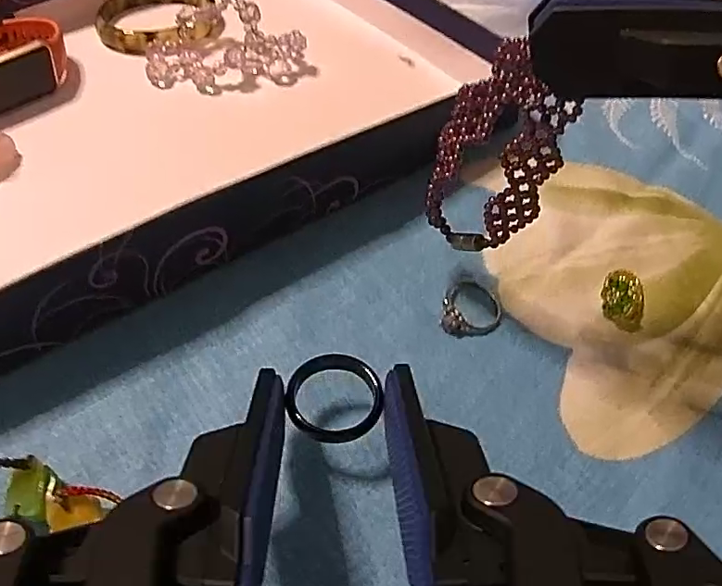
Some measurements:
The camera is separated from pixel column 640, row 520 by 5 inches.
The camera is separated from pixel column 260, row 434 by 4 inches.
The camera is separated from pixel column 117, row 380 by 5 inches.
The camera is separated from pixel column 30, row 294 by 5 inches.
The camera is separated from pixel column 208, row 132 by 8 inches.
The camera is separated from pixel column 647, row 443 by 6 inches.
